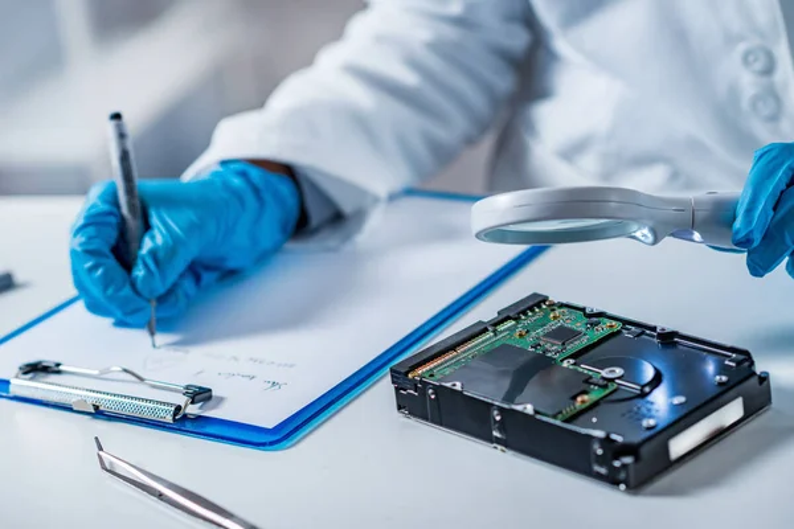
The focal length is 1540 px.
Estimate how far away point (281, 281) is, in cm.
92.9
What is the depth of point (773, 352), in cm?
75.0
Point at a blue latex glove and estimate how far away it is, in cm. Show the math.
Position in the image: (179, 238)
Edges: (76, 281), (298, 193)
Size in pixels = sqrt((298 - 76)**2 + (281 - 193)**2) = 239 px
Actual size ~ 14.1 cm
Distance from the camera = focal length * actual size / size in pixels = 1540 * 14.1 / 239 = 90.9 cm
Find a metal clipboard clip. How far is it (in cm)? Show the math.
Position in the image: (102, 397)
Edges: (9, 381), (208, 400)
Size in pixels = sqrt((208 - 9)**2 + (400 - 381)**2) = 200 px
Actual size ~ 9.9 cm
Distance from the camera = focal length * actual size / size in pixels = 1540 * 9.9 / 200 = 76.2 cm
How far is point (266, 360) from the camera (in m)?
0.808
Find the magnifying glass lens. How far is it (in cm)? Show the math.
Position in the image: (561, 230)
Edges: (482, 234), (642, 226)
Size in pixels = sqrt((642 - 482)**2 + (234 - 226)**2) = 160 px
Actual size ~ 7.5 cm
Distance from the camera = focal length * actual size / size in pixels = 1540 * 7.5 / 160 = 72.2 cm
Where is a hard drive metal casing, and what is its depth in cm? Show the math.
Position in the image: (616, 421)
Edges: (396, 402), (769, 402)
Size in pixels = 769 - 396 = 373 px
Actual size ~ 16.3 cm
Distance from the camera = focal length * actual size / size in pixels = 1540 * 16.3 / 373 = 67.3 cm
